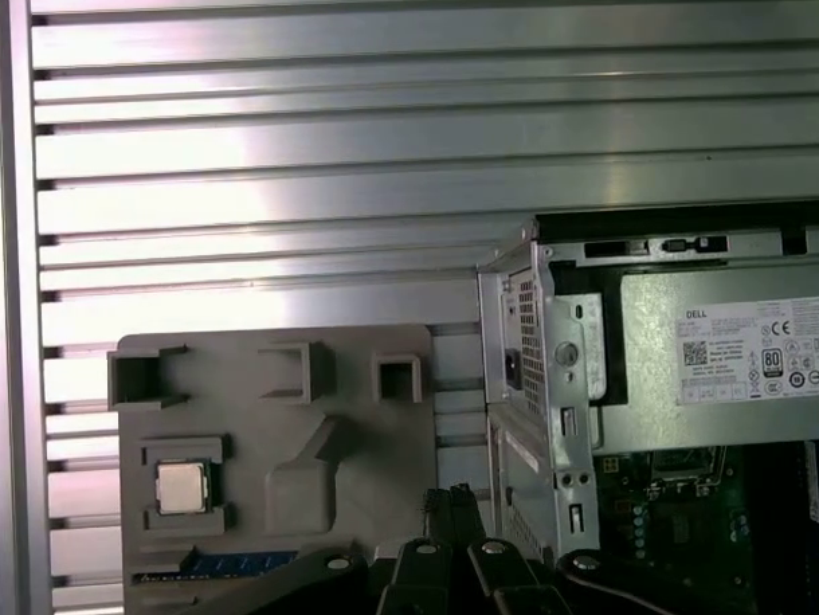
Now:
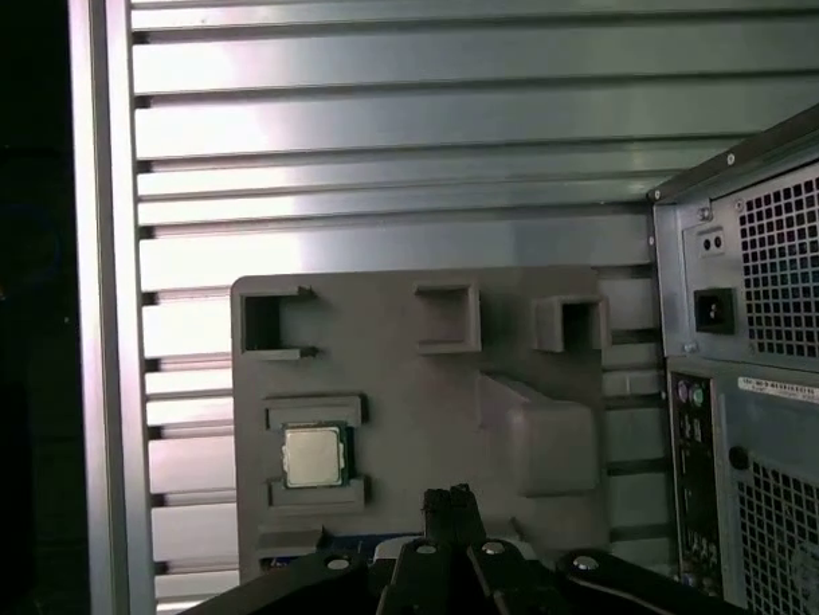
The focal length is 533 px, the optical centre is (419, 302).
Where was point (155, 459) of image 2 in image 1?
[53, 489]
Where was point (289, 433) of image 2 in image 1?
[161, 468]
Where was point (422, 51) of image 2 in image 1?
[283, 140]
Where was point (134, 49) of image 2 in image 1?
[37, 139]
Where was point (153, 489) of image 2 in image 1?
[52, 514]
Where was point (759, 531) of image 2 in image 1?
hidden
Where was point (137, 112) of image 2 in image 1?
[40, 193]
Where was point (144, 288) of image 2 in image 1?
[45, 343]
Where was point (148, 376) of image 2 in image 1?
[48, 418]
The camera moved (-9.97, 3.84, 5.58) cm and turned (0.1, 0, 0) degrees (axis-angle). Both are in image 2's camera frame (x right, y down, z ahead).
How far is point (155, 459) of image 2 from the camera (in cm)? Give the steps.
In image 1: (53, 489)
Lens distortion: small
Without the rotation = (53, 489) rotated by (-0.1, 0, 0) degrees = (53, 490)
Shift in x = 53 - 155 = -102 px
Pixels from centre = 53 - 419 = -366 px
Depth = (focal length * move right - pixels from centre * move ahead) / shift = (533 * (-9.97) - (-366) * 5.58) / (-102) = (-5314.01 - (-2042.28)) / (-102) = -3271.73 / (-102) = 32.1 cm
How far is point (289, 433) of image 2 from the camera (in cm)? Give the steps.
In image 1: (161, 468)
Lens distortion: small
Without the rotation = (161, 468) rotated by (-0.1, 0, 0) degrees = (161, 469)
Shift in x = 161 - 289 = -128 px
Pixels from centre = 161 - 419 = -258 px
Depth = (focal length * move right - pixels from centre * move ahead) / shift = (533 * (-9.97) - (-258) * 5.58) / (-128) = (-5314.01 - (-1439.64)) / (-128) = -3874.37 / (-128) = 30.3 cm
